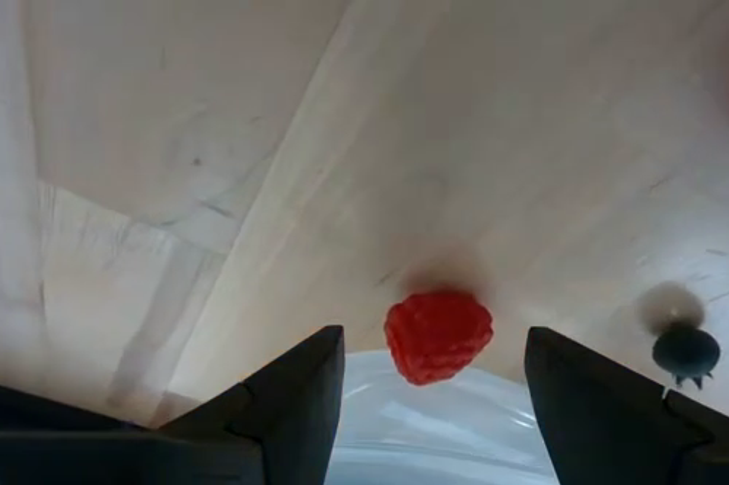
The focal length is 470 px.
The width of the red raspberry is 30 millimeters.
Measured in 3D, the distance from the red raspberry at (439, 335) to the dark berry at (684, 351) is 65 millimeters.
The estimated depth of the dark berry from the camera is 125 millimeters.
